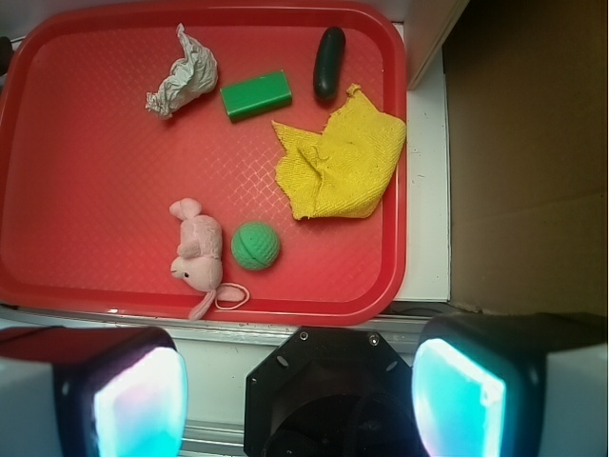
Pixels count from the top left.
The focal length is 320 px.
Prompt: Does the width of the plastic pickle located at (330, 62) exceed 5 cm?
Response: no

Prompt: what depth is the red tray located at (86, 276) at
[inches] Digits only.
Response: 10.6

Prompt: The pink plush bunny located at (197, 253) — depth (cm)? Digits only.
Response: 24.2

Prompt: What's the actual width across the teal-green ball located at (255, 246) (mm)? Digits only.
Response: 38

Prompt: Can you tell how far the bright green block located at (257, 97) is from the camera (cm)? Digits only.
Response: 26.5

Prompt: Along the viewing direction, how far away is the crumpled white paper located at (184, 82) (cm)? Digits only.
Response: 25.2

